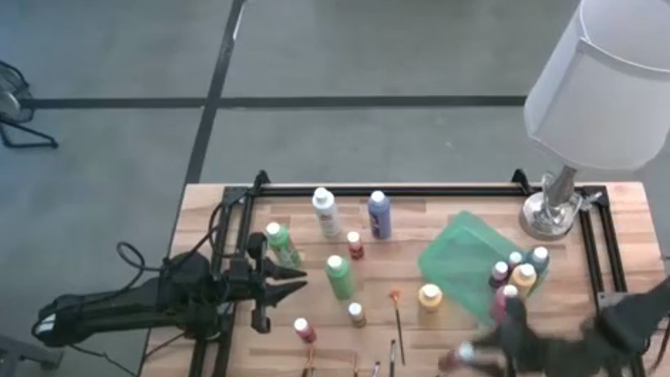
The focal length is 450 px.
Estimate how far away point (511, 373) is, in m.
0.680
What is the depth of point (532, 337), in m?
0.652
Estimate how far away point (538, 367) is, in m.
0.659
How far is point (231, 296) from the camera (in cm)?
82.8
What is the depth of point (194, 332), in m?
0.917
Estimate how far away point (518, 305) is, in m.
0.717
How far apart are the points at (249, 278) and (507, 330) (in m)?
0.438
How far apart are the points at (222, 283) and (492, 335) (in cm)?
48.6
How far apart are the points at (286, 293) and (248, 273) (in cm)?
10.0
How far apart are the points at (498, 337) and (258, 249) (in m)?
0.465
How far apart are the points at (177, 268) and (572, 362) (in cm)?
62.8
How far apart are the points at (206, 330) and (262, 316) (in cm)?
20.0
